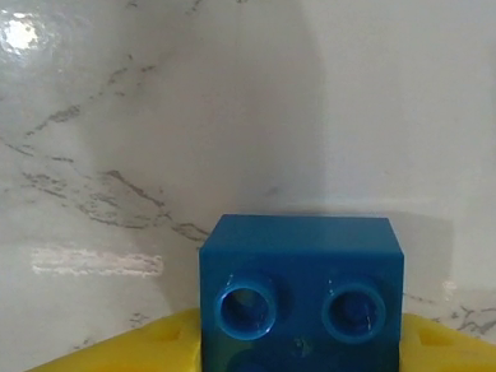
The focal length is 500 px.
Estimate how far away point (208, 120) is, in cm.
9.8
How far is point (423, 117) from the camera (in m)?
0.097
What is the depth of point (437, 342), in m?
0.080
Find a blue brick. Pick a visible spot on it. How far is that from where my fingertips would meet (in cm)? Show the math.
Where the fingertips would meet: at (300, 342), depth ≈ 9.3 cm
Blue brick: at (301, 291), depth ≈ 7.6 cm
Forward = object depth - fingertip depth = 7.6 - 9.3 = -1.7 cm
Right of the fingertips ≈ 0.0 cm
Down from the fingertips ≈ -1.4 cm
Total distance = √(forward² + right² + down²) = √((-1.7)² + 0.0² + (-1.4)²) = 2.2 cm
